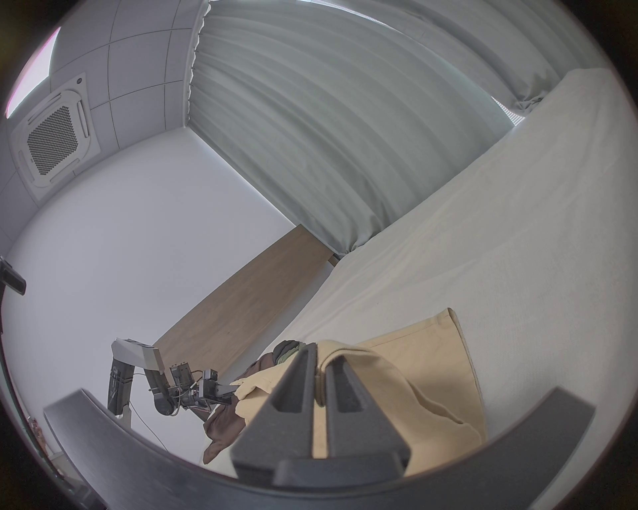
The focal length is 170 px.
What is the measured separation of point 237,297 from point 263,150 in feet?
3.701

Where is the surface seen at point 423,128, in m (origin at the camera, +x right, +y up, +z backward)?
(0.507, 0.612, -0.631)

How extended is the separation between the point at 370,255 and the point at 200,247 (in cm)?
114.6

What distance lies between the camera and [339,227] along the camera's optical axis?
1.295m

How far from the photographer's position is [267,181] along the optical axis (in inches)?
54.41

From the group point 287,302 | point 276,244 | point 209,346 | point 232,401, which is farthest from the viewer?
point 276,244

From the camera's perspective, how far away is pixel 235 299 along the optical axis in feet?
3.289

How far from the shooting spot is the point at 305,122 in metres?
0.924

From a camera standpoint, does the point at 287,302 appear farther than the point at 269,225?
No

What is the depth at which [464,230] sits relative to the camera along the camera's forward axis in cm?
32.1

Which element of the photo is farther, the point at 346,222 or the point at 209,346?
the point at 346,222

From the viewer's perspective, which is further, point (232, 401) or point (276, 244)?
point (276, 244)

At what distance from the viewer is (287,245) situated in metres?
1.338

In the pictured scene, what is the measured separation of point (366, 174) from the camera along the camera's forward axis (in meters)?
0.962

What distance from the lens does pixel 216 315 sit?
91.0cm

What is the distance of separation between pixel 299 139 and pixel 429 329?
120.7cm

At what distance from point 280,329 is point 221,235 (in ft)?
2.680

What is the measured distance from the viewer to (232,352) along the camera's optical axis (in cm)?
84.6

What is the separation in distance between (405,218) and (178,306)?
1.437 meters

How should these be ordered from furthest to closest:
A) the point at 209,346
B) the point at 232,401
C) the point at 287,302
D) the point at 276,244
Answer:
the point at 276,244, the point at 287,302, the point at 209,346, the point at 232,401

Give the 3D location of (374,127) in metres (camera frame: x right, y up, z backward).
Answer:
(0.300, 0.671, -0.753)

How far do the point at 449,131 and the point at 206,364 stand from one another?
172.3 centimetres

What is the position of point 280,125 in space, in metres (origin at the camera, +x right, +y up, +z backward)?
(-0.260, 0.901, -1.009)
